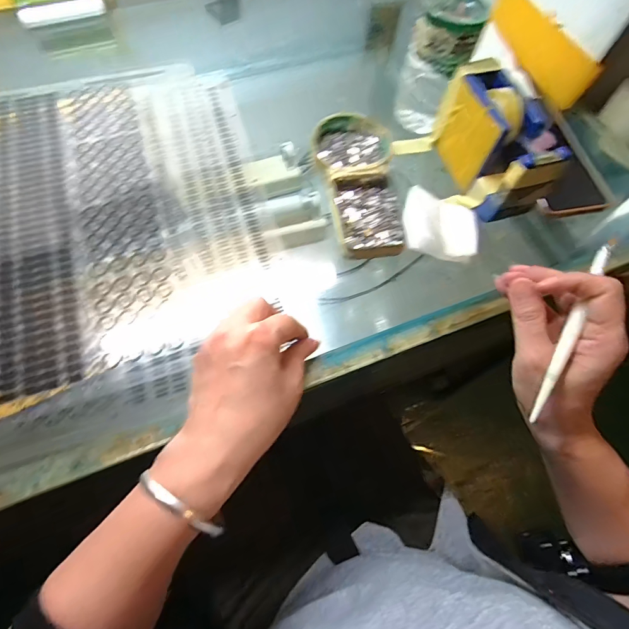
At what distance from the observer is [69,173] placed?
38.1 cm

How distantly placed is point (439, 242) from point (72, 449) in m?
0.35

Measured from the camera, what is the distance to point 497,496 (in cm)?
100.0

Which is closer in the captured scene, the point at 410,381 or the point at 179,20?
the point at 179,20

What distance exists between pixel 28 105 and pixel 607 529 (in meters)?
0.67

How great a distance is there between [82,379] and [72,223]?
0.509 feet

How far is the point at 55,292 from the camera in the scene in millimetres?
323

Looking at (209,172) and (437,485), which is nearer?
(209,172)

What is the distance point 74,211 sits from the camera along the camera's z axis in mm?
362

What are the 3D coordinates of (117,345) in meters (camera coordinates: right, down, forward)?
(-0.160, 0.025, 0.307)

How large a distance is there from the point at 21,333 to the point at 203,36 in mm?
575

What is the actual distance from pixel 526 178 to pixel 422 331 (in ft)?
0.52

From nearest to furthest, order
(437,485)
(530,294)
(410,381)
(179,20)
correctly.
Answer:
(530,294) < (437,485) < (179,20) < (410,381)

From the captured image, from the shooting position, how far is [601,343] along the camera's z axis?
0.25 m

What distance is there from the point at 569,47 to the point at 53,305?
1.996 ft

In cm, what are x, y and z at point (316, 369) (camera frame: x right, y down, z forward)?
(0.2, 4.6, 31.3)

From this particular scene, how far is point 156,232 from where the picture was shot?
0.35 meters

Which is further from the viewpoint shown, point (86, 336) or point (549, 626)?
point (86, 336)

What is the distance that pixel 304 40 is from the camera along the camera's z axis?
687 mm

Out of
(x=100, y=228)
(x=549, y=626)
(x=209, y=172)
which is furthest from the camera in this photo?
(x=209, y=172)

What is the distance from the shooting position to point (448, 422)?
3.435 feet

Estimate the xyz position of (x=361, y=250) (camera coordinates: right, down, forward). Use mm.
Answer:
(43, -59, 351)

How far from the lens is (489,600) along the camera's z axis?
20.8 cm
